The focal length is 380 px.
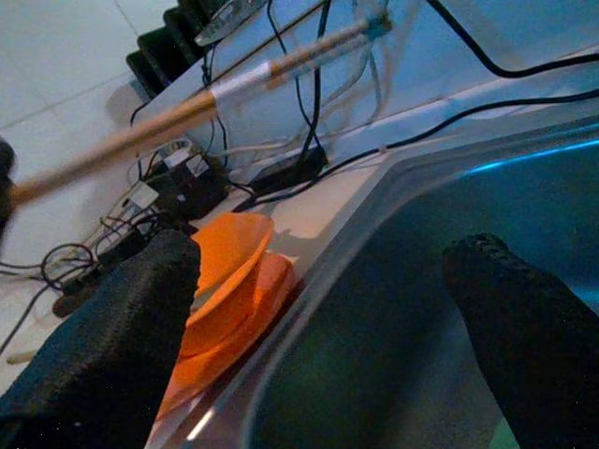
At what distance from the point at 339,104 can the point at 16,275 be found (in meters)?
0.690

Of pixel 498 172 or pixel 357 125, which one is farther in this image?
pixel 357 125

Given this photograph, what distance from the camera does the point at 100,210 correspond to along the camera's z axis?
31.89 inches

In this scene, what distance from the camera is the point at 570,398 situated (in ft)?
0.199

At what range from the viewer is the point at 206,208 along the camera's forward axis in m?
0.732

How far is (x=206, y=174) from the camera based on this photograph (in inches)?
29.15

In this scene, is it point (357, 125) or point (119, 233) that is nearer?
point (357, 125)

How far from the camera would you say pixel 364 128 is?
519mm

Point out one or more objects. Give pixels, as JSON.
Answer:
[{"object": "long wooden chopstick", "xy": [234, 88]}]

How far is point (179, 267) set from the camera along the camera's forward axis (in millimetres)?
85

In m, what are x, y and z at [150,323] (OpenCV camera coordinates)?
(-0.028, 0.019, 0.070)

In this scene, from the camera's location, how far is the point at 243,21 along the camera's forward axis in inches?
19.58

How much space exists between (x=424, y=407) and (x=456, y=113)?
317 millimetres

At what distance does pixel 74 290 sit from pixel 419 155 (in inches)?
23.63

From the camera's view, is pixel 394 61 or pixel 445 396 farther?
pixel 394 61

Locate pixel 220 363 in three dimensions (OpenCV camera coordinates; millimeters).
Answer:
(-58, 104, 276)

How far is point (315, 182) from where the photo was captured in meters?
0.548

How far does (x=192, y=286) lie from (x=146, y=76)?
2.755 feet
